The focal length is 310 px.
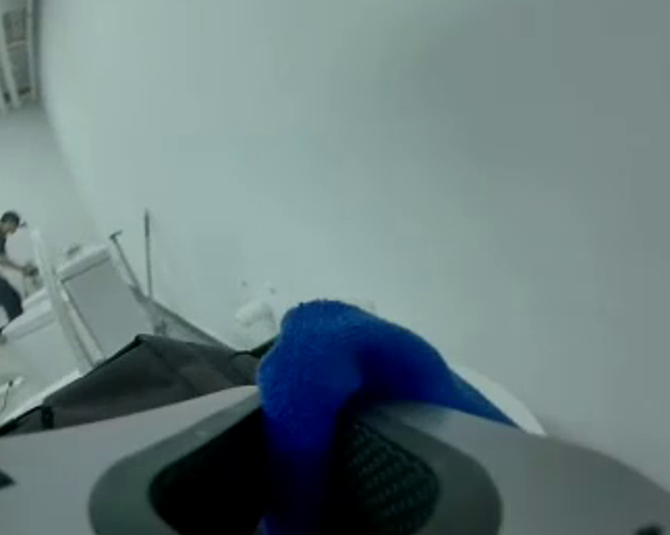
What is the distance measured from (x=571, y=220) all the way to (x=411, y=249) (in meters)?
0.235

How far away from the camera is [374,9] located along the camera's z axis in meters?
0.332

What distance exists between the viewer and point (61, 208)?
2930 mm

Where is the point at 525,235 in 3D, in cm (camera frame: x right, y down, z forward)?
(24.7, -3.7, 37.9)

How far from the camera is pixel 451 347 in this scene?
0.547 metres

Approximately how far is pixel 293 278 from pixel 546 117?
60.5cm

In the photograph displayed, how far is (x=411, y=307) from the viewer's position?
561 millimetres

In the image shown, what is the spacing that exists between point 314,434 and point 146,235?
169.5 centimetres

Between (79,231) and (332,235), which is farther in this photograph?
(79,231)

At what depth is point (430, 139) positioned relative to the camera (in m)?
0.395

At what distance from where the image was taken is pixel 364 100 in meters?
0.420

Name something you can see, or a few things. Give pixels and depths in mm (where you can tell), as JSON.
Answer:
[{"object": "backpack", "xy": [140, 378]}, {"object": "blue cloth", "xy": [326, 390], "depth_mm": 83}]

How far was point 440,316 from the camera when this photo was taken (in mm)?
528

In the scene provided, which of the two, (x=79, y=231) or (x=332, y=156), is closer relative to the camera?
(x=332, y=156)

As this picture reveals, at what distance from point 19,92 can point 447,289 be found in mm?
4749

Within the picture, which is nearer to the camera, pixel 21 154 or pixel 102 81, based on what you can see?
pixel 102 81

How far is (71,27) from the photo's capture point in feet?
3.370

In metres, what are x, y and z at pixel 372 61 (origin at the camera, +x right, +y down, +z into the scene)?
(0.057, -0.281, 0.379)
